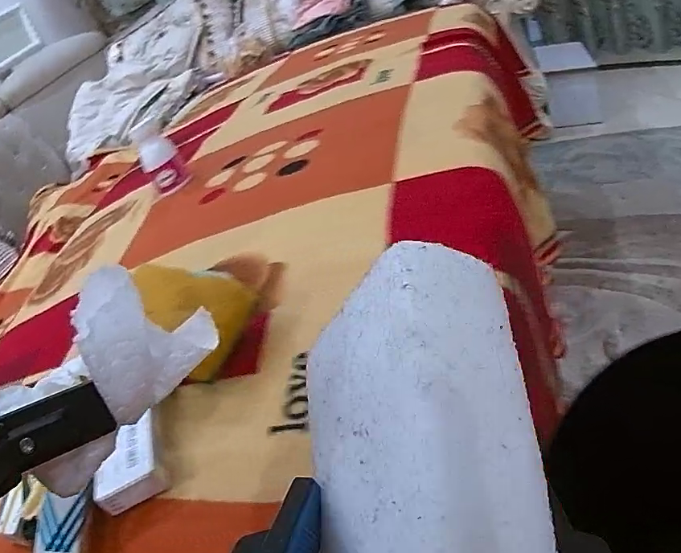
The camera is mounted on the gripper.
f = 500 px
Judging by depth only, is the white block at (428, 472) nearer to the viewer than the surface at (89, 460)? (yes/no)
yes

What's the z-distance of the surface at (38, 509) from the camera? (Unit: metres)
I'd estimate 0.230 m.

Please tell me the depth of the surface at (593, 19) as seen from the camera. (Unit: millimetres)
Its depth is about 1660 mm.

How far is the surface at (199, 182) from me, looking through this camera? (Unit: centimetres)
Approximately 60.8 cm.

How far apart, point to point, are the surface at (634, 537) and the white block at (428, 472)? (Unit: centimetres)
Approximately 31.2 cm.

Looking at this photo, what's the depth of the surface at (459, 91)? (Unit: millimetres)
Maybe 514 mm.

